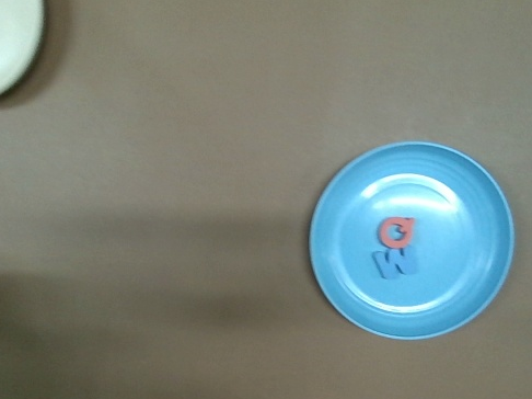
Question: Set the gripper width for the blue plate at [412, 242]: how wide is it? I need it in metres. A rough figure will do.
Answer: 0.20 metres.

